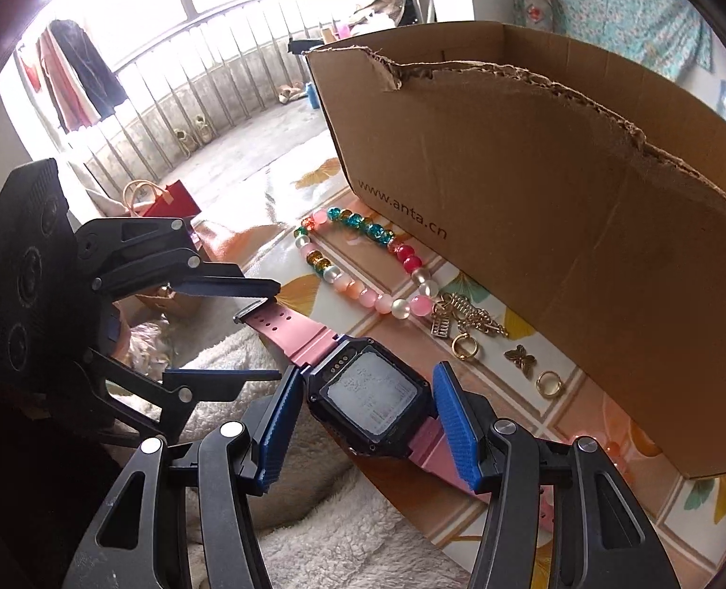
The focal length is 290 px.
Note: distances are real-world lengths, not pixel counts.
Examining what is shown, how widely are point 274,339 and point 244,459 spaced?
0.07m

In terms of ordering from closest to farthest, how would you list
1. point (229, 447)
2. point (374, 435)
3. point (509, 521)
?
point (509, 521) → point (229, 447) → point (374, 435)

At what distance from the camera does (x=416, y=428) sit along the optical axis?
96 mm

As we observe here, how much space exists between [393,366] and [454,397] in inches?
1.08

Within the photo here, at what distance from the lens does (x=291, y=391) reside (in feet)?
0.33

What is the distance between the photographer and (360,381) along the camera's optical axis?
104 millimetres

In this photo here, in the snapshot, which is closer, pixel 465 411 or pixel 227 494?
pixel 227 494

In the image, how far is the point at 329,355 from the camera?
11.1cm

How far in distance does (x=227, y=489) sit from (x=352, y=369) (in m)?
0.07

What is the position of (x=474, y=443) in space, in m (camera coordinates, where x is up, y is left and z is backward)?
(-0.039, -0.029, -0.065)

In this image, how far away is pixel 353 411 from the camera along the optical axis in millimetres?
95

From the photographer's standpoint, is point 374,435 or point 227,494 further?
point 374,435

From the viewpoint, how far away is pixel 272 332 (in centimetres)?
12.8

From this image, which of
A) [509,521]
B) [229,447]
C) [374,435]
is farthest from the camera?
[374,435]

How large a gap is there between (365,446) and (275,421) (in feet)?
0.10

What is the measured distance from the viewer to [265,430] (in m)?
0.07

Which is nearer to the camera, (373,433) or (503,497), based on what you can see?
(503,497)

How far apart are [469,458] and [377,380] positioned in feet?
0.15

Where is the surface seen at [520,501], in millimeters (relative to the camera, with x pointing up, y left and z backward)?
(-44, -33, -43)

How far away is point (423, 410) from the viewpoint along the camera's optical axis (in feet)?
0.32

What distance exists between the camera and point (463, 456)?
0.223ft

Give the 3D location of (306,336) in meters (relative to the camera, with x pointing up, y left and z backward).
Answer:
(-0.018, 0.025, -0.124)

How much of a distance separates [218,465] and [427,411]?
72 mm
